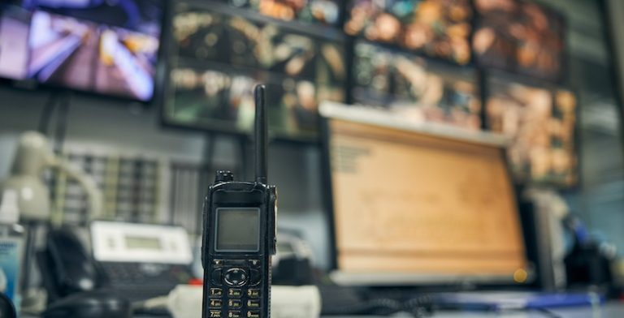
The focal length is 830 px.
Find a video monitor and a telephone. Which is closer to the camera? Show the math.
Video monitor: pixel (418, 205), depth ~ 160.9 cm
Telephone: pixel (117, 260), depth ~ 127.2 cm
Depths: 127.2 < 160.9
Closer to the camera: telephone
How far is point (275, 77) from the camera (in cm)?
167.8
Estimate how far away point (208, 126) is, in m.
1.58
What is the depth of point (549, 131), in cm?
212.0
